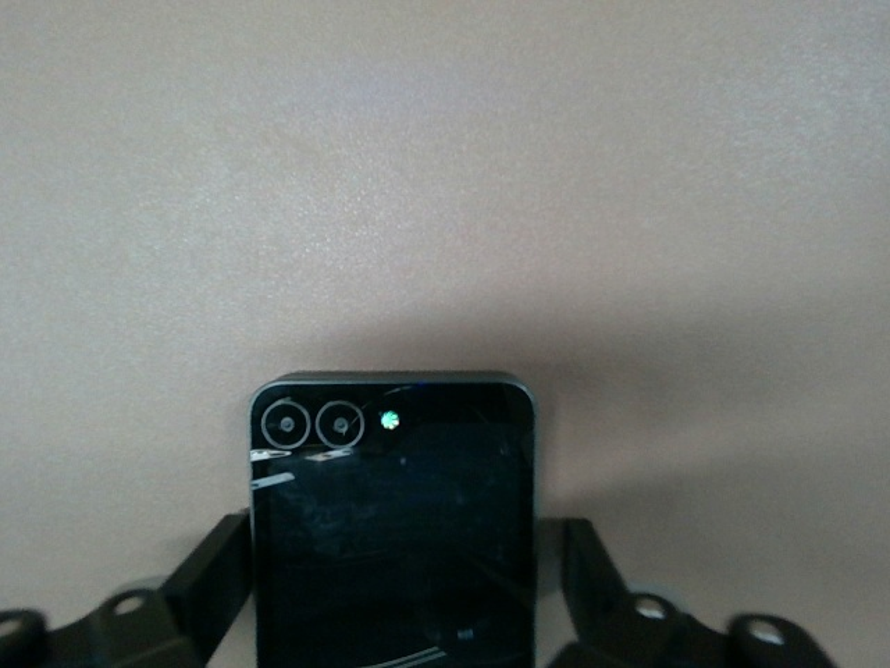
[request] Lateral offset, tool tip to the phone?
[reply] Roughly 3 mm left.
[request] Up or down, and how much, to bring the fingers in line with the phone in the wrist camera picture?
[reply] Target offset 29 mm up.
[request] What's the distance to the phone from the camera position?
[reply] 130 mm, roughly.
